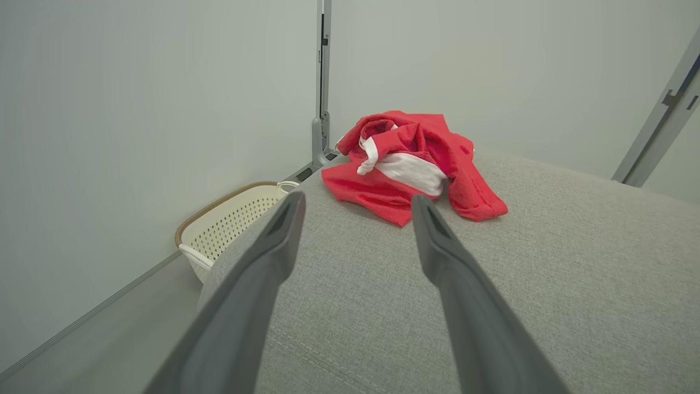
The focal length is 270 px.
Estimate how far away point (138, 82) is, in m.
0.432
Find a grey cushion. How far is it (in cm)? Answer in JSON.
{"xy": [587, 256], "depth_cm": 27.5}
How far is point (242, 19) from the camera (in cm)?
57.1
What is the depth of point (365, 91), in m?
0.960
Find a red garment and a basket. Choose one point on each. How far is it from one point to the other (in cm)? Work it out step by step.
Red garment: pixel (407, 154), depth ≈ 29.8 cm
Basket: pixel (210, 230), depth ≈ 64.0 cm
Gap across the image ≈ 42.4 cm
Depth gap = 64.0 - 29.8 = 34.2 cm
Total distance = √(gap across the image² + depth gap²) = √(42.4² + 34.2²) = 54.5 cm
